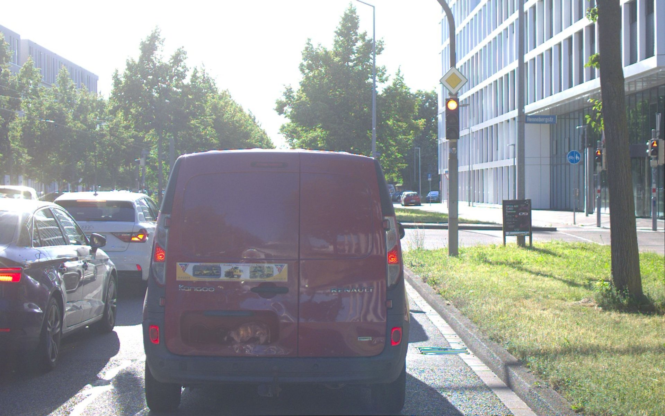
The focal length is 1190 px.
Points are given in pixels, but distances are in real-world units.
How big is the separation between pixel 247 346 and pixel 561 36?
223ft

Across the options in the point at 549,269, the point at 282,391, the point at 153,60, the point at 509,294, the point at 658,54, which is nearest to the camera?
the point at 282,391

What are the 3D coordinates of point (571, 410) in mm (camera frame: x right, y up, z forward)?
(1584, -1345, 7790)

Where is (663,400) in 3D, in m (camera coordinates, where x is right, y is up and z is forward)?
(2.21, -1.30, 7.87)

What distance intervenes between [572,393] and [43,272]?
4180 mm

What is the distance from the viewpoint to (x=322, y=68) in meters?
67.8

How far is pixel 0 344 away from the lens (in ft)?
29.1

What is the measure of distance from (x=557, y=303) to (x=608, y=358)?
199 inches

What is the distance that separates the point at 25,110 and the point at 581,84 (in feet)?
110

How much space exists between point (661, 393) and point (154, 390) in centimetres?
343

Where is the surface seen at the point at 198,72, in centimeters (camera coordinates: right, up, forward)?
(-759, 748, 6829)

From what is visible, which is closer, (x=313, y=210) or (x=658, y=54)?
(x=313, y=210)

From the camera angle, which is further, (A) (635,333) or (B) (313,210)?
(A) (635,333)

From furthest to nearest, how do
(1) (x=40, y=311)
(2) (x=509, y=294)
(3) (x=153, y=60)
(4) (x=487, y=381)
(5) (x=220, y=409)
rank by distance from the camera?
(3) (x=153, y=60) → (2) (x=509, y=294) → (4) (x=487, y=381) → (1) (x=40, y=311) → (5) (x=220, y=409)

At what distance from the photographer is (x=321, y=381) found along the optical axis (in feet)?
24.4

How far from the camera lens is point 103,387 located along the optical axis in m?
9.11

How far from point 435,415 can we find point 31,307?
322 centimetres

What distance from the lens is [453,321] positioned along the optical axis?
1401 cm

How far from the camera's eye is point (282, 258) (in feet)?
24.5

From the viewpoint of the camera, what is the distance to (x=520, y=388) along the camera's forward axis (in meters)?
9.25

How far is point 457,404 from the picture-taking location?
28.5 feet

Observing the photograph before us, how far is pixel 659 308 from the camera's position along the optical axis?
13.4 metres
